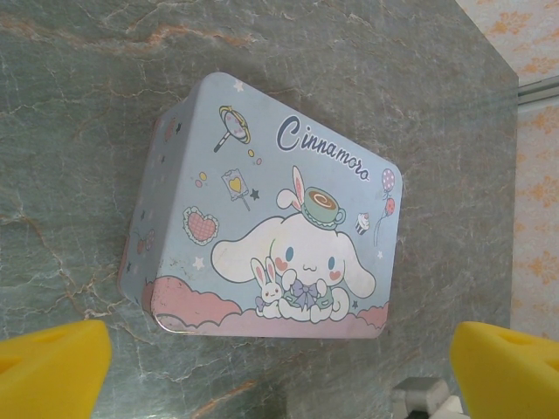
If this photo were flipped horizontally, would the small grey metal block located at (423,394) appear on the right or left side of the gripper? left
If the image were mistakenly rotated 180 degrees, which side of centre would the small grey metal block located at (423,394) land on, right or left? left
